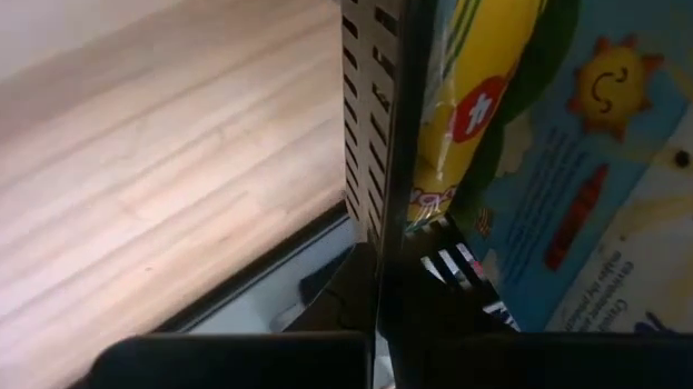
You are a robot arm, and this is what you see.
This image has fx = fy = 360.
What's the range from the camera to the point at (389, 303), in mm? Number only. 88
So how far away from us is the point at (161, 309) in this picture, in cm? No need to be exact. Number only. 37
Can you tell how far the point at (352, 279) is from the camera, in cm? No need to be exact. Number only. 8
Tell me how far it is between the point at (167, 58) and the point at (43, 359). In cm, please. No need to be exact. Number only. 29
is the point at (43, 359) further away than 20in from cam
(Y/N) N
